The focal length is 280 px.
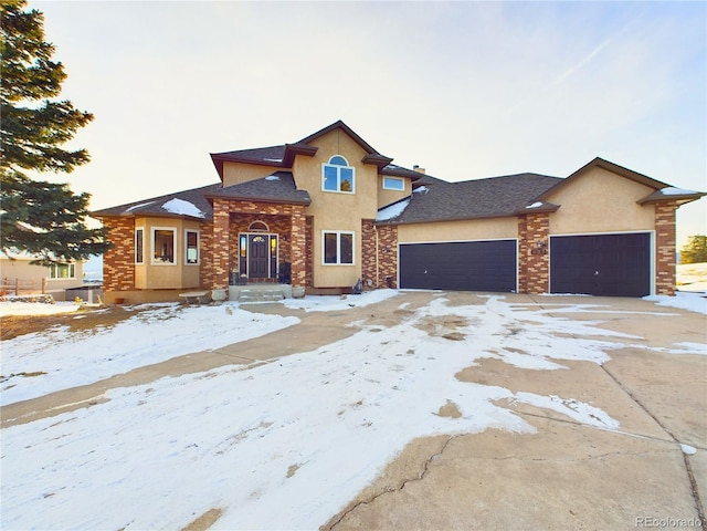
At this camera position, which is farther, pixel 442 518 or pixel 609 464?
pixel 609 464

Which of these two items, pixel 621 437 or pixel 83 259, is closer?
pixel 621 437

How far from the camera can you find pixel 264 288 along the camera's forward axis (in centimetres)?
1112

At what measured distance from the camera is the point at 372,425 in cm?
266

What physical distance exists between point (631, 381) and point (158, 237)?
15108 mm

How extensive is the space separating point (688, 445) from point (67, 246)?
42.5 ft

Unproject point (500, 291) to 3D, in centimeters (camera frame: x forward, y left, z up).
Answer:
(1285, -674, -119)

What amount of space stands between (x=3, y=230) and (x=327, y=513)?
10641mm

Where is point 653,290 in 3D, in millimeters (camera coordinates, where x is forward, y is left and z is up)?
(10492, -11198, -928)

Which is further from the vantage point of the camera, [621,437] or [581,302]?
[581,302]

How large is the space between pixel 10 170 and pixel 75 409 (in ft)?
31.2

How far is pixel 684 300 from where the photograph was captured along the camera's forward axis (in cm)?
955

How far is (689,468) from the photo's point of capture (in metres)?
2.05

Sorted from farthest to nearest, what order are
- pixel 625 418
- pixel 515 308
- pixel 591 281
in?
1. pixel 591 281
2. pixel 515 308
3. pixel 625 418

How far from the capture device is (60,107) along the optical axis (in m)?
8.27

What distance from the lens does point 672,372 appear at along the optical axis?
3.85 m

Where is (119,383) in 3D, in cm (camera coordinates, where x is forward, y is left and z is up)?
(388, 322, -162)

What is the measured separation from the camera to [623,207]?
35.9 feet

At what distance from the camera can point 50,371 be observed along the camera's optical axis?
4.40m

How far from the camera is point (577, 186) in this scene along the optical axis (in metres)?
11.6

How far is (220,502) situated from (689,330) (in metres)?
9.01

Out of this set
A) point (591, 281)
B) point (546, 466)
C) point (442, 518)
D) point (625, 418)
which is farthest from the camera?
point (591, 281)

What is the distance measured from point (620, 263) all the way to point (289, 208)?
1336cm
